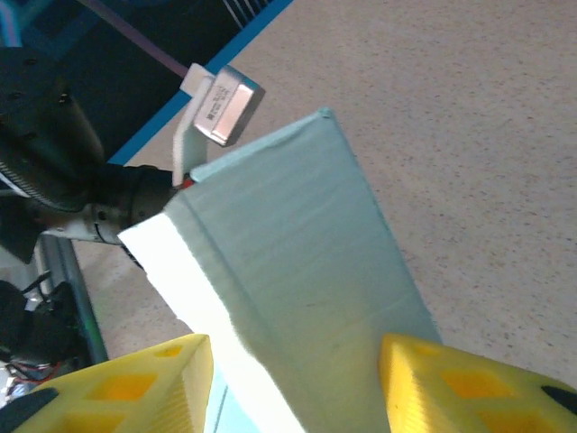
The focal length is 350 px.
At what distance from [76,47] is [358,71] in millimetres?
466

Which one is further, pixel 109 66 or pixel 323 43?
pixel 109 66

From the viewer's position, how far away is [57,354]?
1.486 ft

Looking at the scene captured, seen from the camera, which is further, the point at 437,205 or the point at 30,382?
the point at 30,382

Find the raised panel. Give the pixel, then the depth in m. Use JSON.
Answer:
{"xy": [306, 271], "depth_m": 0.089}

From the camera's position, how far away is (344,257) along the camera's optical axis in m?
0.092

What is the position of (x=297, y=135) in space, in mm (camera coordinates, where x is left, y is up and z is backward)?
(-2, 21, -89)

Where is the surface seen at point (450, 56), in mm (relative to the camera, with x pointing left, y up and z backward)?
(-202, 206, -439)

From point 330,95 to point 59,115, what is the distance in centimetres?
38.7

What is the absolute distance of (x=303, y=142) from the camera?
0.292ft

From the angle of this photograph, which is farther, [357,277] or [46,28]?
[46,28]

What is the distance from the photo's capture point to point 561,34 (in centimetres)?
38.6

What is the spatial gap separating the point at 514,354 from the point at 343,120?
1.062 feet

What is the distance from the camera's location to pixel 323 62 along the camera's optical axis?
0.541 m

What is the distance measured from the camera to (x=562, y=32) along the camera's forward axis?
0.387 m

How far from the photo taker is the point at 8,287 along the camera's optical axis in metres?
0.418

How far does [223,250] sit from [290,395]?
0.040 meters

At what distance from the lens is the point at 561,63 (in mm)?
369
